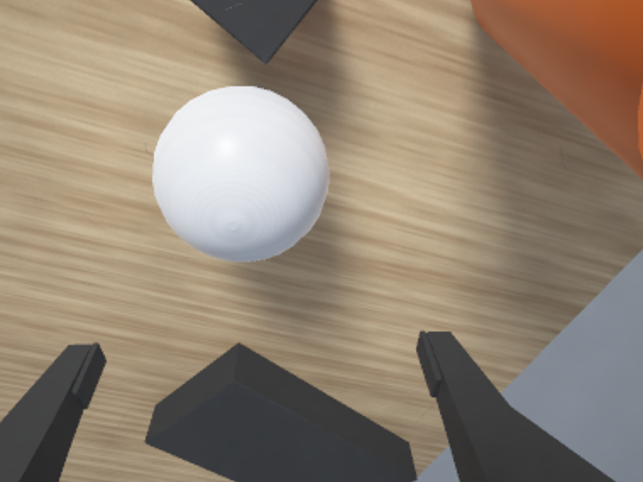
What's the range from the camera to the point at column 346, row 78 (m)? 0.145 m
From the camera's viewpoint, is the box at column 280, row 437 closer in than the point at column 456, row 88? No
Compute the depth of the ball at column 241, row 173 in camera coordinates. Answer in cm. 10.7 cm
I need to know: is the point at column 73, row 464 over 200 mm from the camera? Yes
